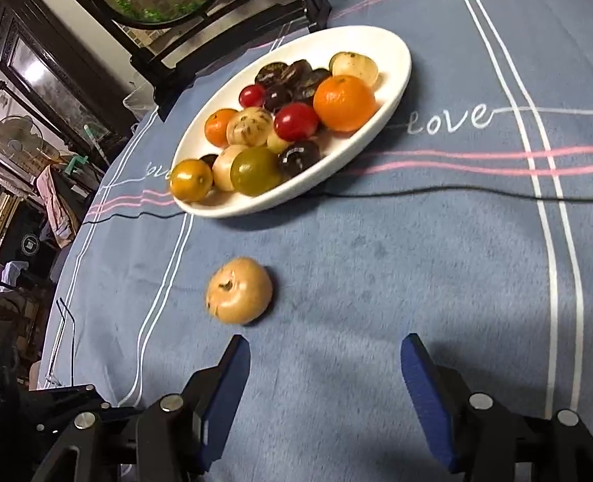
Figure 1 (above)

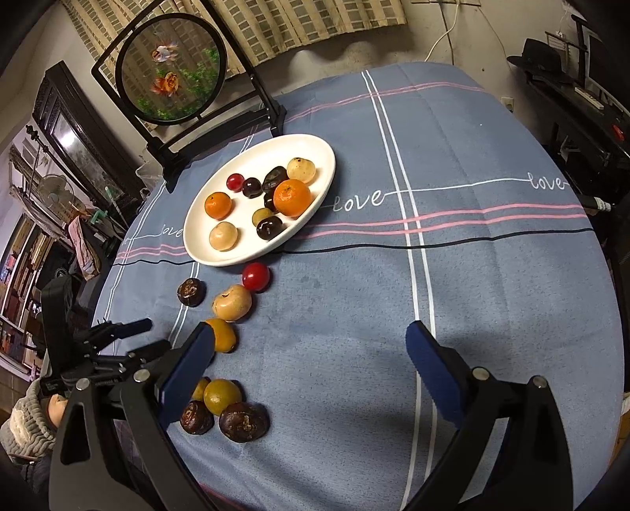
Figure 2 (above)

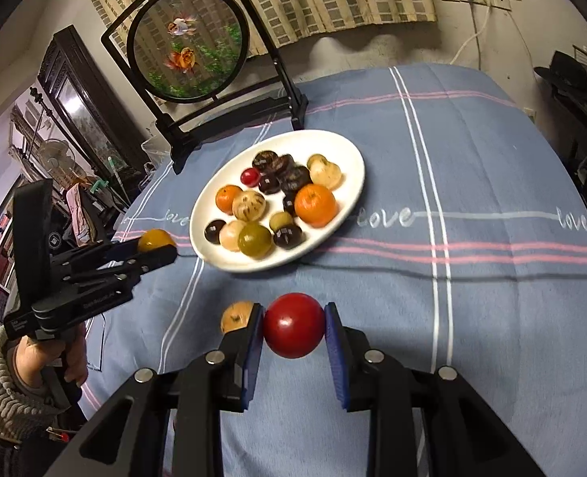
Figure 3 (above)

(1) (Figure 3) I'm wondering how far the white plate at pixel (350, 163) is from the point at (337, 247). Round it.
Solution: ~12 cm
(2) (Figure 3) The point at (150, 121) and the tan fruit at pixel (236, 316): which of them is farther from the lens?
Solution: the point at (150, 121)
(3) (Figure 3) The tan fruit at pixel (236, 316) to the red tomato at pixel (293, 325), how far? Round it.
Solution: About 15 cm apart.
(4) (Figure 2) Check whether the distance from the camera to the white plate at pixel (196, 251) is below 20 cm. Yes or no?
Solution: No.
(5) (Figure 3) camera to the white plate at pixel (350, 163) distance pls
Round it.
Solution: It's 30 cm away.
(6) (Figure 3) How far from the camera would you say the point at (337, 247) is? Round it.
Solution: That's 26 cm.
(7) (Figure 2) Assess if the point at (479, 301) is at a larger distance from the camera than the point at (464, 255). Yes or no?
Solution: No.
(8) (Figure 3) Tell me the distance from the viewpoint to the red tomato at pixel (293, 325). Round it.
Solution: Depth: 10 cm.
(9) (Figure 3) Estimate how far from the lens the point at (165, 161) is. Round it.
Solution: About 65 cm from the camera.
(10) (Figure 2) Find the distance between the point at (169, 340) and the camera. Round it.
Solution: The depth is 29 cm.
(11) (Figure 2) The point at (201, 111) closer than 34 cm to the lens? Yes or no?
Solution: No.
